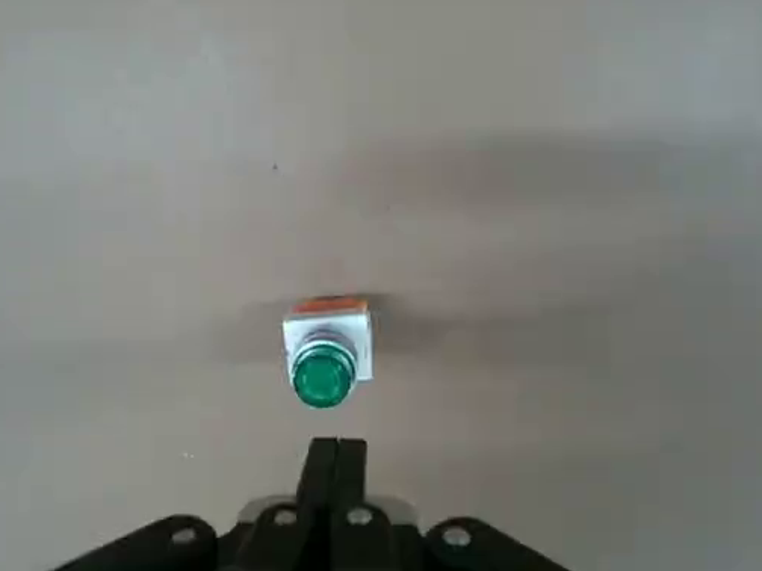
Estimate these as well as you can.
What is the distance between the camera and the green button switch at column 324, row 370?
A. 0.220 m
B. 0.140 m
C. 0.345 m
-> A
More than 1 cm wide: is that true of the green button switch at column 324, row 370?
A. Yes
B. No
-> A
